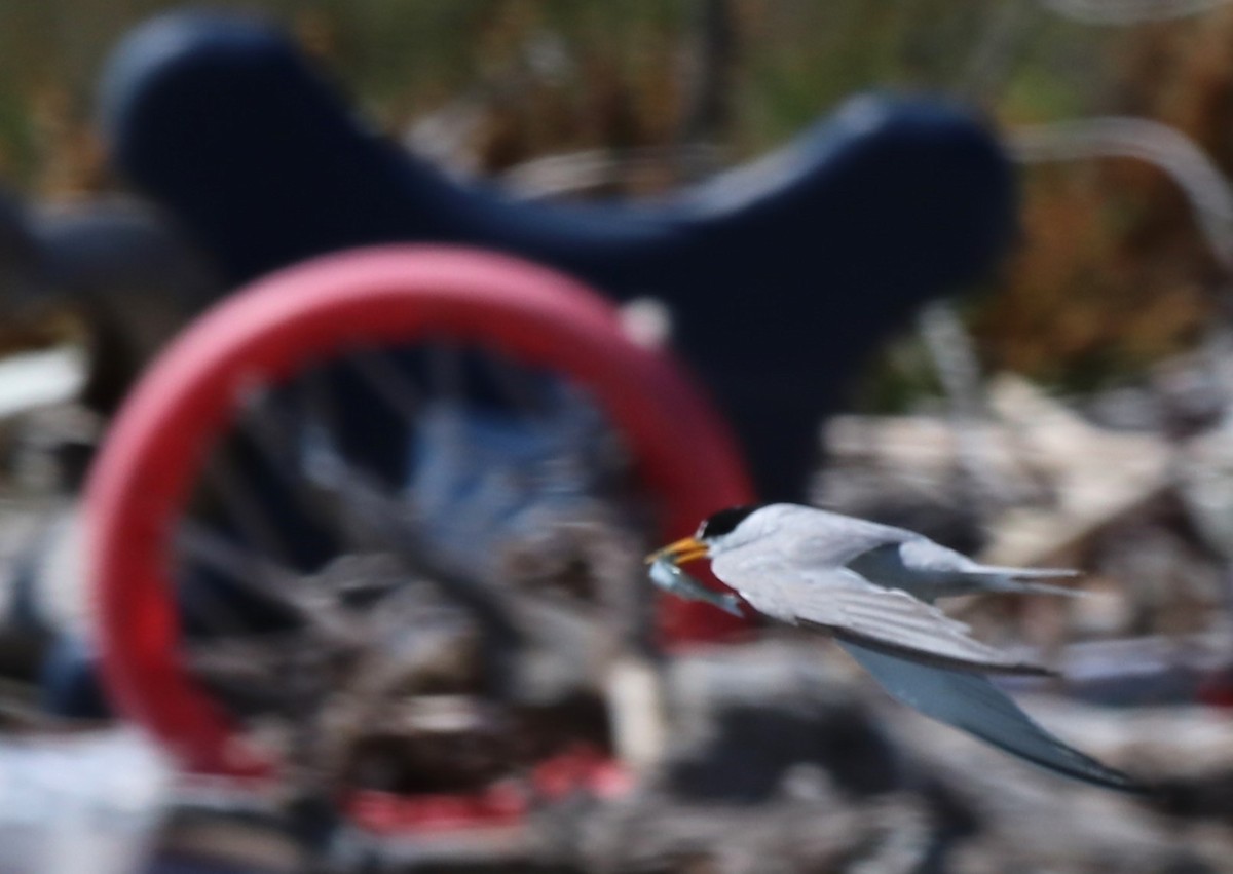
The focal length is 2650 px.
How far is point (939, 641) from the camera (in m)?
1.128
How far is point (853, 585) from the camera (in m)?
1.150
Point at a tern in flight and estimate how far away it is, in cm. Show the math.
Position in the image: (881, 615)
Opposite edges: (707, 519), (1140, 786)
Apparent size = √((1140 − 707)² + (786 − 519)²) = 509 px
Real size ≈ 22.0 cm
Distance = focal length × real size ÷ apparent size = 2650 × 22.0 ÷ 509 = 114.5 cm
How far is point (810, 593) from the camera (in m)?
1.146
